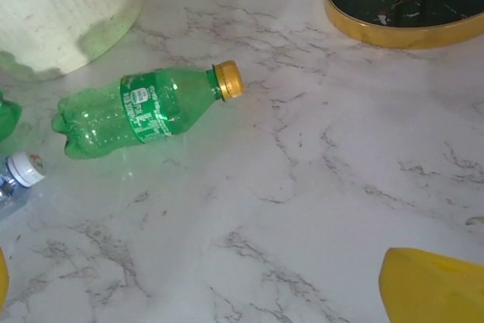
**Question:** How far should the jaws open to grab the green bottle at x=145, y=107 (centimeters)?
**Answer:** 5.3 centimetres

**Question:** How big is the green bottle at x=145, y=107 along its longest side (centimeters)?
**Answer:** 15.4 centimetres

